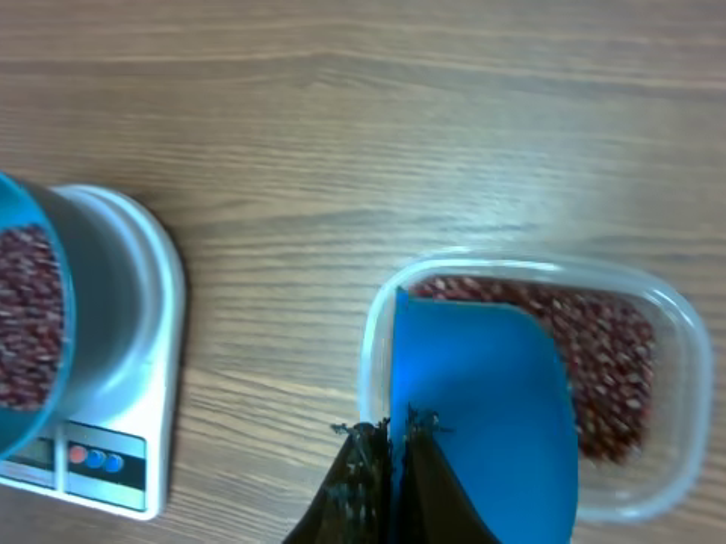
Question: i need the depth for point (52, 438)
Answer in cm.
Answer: 36.2 cm

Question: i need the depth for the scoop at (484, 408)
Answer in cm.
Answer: 10.1 cm

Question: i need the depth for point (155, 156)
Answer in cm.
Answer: 36.2 cm

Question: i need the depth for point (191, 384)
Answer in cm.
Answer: 35.4 cm

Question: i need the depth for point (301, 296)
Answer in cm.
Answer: 33.1 cm

